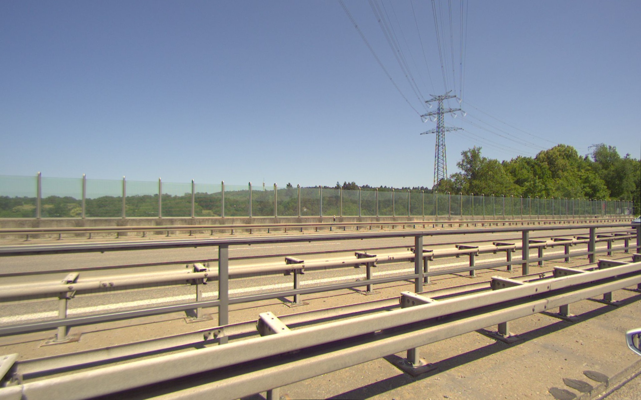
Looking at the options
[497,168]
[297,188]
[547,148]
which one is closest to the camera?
[297,188]

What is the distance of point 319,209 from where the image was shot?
89.2 ft

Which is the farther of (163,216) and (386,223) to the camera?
(386,223)

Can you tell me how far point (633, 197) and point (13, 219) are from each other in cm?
9763

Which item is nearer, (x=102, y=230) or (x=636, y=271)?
(x=636, y=271)

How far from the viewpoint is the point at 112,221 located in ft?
64.9

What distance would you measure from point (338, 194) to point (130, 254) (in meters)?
19.3

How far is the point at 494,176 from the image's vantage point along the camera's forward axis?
70895mm

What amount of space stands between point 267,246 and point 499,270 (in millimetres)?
8706

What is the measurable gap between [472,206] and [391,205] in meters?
12.4

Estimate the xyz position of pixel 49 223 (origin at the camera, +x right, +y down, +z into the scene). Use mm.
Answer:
(-15179, 1125, 18266)

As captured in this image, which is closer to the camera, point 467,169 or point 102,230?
point 102,230

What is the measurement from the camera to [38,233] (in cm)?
1804

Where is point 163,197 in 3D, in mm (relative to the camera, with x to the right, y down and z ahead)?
(-10334, -330, 21319)

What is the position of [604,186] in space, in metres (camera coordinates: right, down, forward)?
(54.42, -3.05, 63.52)

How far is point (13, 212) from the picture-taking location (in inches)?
693

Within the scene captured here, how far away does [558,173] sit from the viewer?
2822 inches

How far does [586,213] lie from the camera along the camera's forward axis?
52.5 metres

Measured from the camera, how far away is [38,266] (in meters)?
8.55

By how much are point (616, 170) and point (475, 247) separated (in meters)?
77.1

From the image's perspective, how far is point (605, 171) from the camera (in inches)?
2479

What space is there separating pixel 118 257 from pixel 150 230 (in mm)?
11422

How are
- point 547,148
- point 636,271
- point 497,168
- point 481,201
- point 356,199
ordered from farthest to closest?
point 497,168, point 547,148, point 481,201, point 356,199, point 636,271
